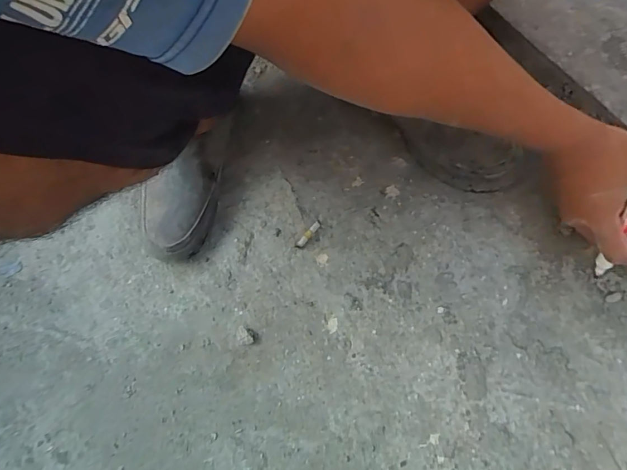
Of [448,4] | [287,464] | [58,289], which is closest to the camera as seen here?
[448,4]

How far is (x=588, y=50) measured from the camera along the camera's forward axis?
1.604 feet

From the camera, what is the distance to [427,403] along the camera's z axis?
1.509 ft

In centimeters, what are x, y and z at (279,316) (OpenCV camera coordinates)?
(-4.1, 9.7, 52.6)

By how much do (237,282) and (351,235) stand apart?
15.4cm

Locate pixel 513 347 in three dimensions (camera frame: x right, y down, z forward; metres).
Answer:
(0.205, 0.116, 0.456)

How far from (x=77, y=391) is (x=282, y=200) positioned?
0.33m

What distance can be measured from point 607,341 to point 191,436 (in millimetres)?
446

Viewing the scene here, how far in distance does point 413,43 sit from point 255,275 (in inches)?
13.59

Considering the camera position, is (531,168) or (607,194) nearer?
(607,194)

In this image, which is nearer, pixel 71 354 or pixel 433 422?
pixel 433 422

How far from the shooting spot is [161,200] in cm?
54.0

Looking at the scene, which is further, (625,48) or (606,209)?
(625,48)

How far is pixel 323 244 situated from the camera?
1.742 feet

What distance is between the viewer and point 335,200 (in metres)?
0.55

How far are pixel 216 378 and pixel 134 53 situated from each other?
0.38m

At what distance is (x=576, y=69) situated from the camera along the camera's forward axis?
0.47 m

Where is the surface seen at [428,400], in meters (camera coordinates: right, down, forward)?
(0.120, 0.172, 0.461)

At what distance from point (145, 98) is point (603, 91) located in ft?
1.49

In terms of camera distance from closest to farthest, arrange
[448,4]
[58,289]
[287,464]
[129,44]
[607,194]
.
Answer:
[129,44], [448,4], [607,194], [287,464], [58,289]

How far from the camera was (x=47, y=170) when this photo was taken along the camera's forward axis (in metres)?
0.20

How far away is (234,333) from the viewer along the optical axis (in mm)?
521

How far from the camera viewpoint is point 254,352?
509mm
